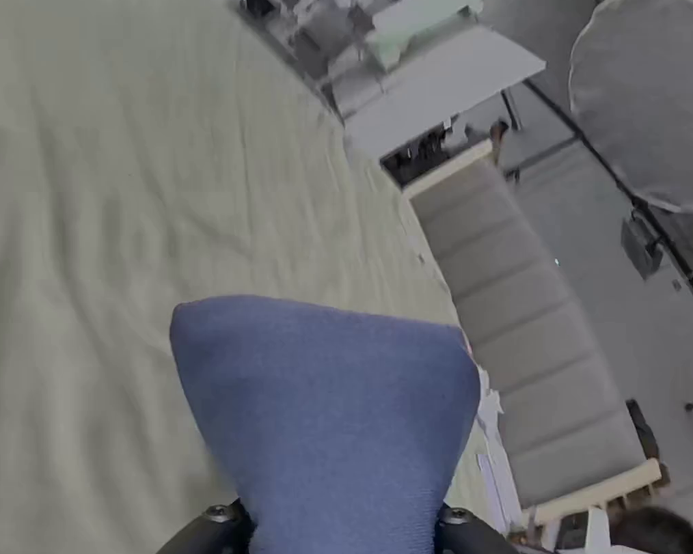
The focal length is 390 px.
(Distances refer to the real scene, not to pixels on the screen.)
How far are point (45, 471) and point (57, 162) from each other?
199 mm

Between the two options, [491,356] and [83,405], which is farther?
[491,356]

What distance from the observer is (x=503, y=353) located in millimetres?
1015

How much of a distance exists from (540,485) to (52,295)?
1.05m

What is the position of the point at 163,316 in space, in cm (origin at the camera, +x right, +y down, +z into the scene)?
(-12.5, 2.5, 24.6)

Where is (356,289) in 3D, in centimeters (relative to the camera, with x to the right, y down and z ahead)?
(1.6, 2.0, 61.2)

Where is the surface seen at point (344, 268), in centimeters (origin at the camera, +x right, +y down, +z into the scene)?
(-0.4, -1.3, 61.4)

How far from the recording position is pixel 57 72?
9.54 inches

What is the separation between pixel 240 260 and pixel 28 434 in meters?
0.26

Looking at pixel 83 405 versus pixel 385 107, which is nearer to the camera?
pixel 83 405

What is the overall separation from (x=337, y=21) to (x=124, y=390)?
4130mm

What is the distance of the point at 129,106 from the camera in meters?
0.32

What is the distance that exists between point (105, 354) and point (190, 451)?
0.08 meters

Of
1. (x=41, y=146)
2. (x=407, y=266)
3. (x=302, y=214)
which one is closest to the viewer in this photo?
(x=41, y=146)

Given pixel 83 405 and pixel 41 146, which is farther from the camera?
pixel 41 146

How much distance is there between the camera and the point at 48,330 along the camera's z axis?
6.48 inches

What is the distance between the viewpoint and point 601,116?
1.21 metres

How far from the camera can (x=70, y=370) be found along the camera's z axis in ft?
0.55

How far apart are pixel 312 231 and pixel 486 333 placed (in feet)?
2.31

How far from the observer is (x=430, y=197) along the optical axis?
53.78 inches

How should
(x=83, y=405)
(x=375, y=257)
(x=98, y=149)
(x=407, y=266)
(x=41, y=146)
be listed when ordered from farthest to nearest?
(x=407, y=266)
(x=375, y=257)
(x=98, y=149)
(x=41, y=146)
(x=83, y=405)

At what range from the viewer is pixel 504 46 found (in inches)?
113.44

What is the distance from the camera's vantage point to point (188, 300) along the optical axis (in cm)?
27.6
